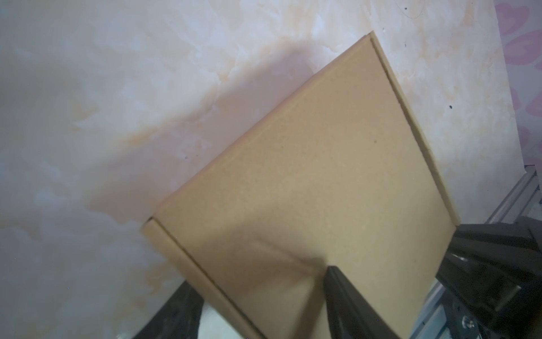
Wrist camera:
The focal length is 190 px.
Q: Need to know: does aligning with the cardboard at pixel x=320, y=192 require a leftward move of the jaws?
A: no
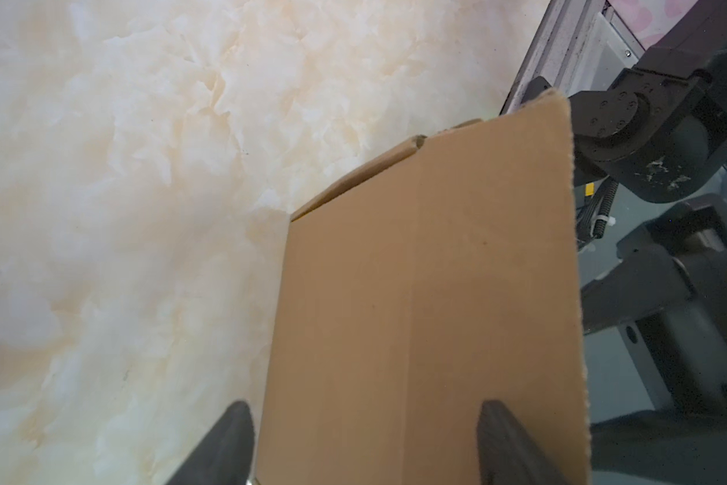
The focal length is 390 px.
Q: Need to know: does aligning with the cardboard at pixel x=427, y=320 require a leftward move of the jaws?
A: no
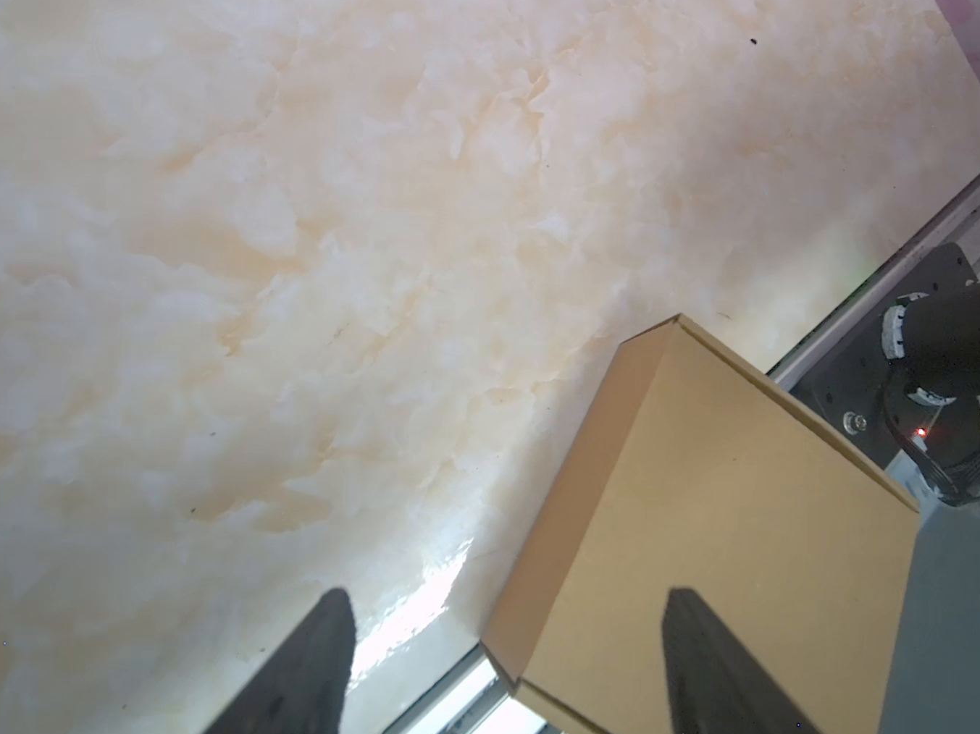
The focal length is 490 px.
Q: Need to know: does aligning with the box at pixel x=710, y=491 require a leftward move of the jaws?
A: no
